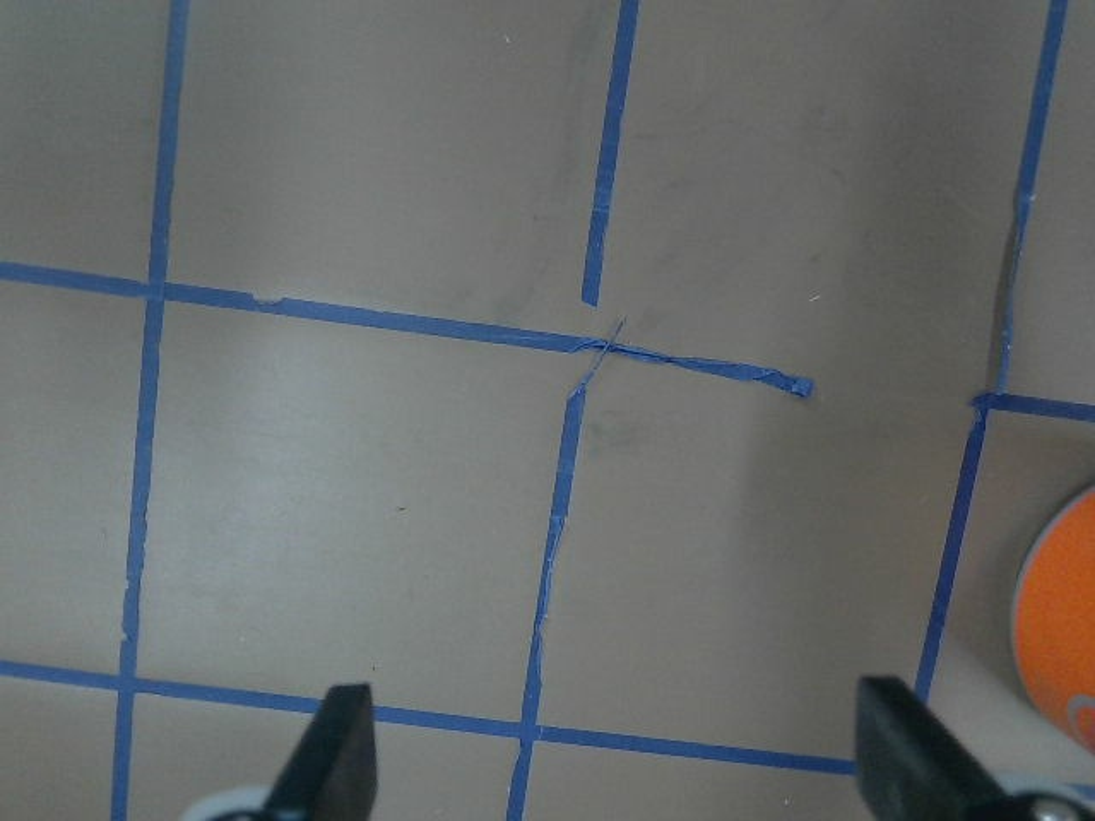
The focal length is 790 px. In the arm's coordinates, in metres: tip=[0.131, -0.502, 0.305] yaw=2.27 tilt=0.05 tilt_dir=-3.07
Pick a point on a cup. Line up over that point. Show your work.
Cup: at (1061, 621)
Going straight down, the gripper lands at: (562, 476)
Error right in the image ≈ 0.268 m
Error up in the image ≈ -0.079 m
Image right, in the arm's axes = (cos(yaw), sin(yaw)) = (cos(2.27), sin(2.27)) = (-0.644, 0.765)
Image up, in the arm's axes = (-sin(yaw), cos(yaw)) = (-0.765, -0.644)
Move = error right * image right + error up * image up = 0.268 * (-0.644, 0.765) + (-0.079) * (-0.765, -0.644) = (-0.112, 0.256) m
Target = tip + move = (0.131, -0.502) + (-0.112, 0.256) = (0.019, -0.246) m
Length of the move = sqrt((-0.112)^2 + 0.256^2) = 0.279 m
Lined up already (within 0.02 m)? 0.279 >= 0.02, so no
